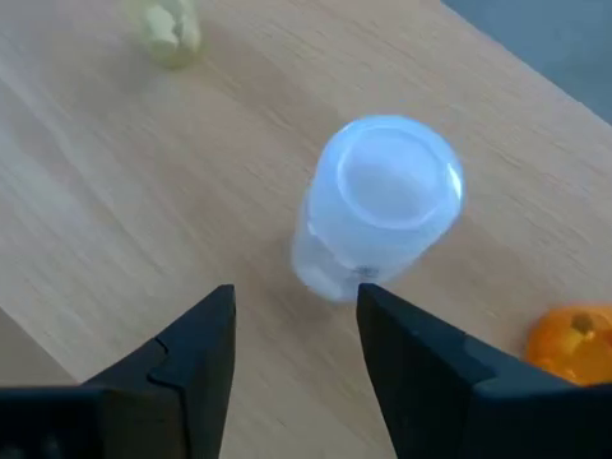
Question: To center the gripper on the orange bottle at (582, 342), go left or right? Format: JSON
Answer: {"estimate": "right"}

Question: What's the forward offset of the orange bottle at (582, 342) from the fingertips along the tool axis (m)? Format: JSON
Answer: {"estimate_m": 0.014}

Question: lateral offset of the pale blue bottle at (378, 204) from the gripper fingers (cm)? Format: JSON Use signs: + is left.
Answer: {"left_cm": -1.5}

